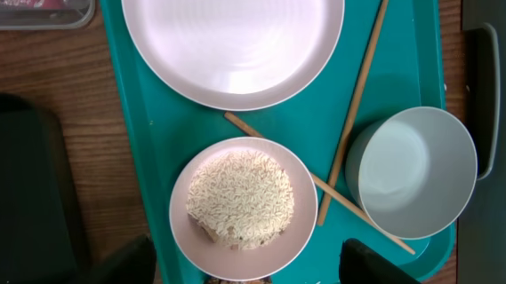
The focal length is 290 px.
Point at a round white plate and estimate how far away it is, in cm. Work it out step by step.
Pixel: (235, 43)
Edges: (138, 49), (333, 49)
Size in the image = 333 − 138 = 195 px
Actual size ≈ 16.6 cm
Depth = focal length × actual size / size in the image = 290 × 16.6 / 195 = 24.7 cm
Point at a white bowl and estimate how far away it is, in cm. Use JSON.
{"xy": [411, 168], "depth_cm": 29.9}
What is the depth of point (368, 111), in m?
0.288
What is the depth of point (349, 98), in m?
0.283
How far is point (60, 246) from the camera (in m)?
0.254
